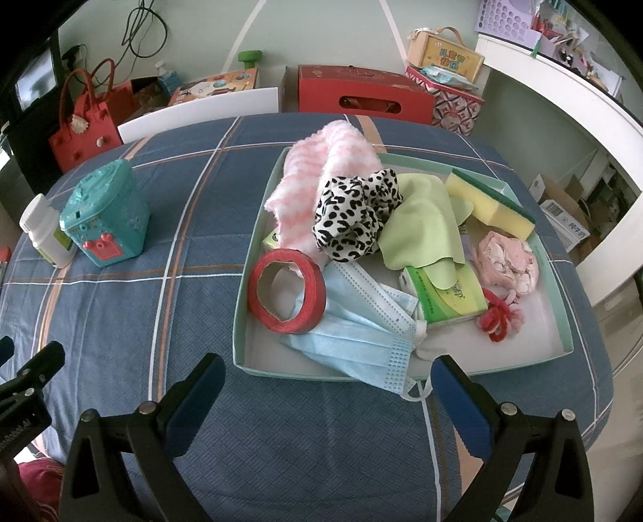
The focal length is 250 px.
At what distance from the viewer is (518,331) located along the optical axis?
0.160m

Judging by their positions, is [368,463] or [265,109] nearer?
[368,463]

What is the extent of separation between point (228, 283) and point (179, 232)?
9.0 cm

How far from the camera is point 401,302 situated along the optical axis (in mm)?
164

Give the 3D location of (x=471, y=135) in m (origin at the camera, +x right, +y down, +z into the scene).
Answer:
(0.607, -0.617, 0.761)

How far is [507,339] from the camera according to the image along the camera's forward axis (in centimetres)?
17.5

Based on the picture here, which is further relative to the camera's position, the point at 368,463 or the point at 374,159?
the point at 374,159

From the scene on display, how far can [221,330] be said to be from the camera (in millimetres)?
170

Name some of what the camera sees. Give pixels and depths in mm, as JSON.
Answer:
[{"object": "tray", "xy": [240, 321], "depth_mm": 151}]

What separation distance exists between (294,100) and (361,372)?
731mm

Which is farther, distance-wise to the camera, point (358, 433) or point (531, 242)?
point (531, 242)

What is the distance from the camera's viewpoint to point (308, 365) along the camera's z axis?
16.0 centimetres

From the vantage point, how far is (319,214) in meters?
0.155

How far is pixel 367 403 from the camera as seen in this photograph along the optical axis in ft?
0.495

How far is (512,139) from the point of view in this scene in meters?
0.720

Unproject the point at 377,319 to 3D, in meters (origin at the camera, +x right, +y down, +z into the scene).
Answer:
(0.035, 0.024, 0.160)

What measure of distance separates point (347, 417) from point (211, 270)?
158 millimetres

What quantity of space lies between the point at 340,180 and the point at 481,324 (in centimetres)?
15.3
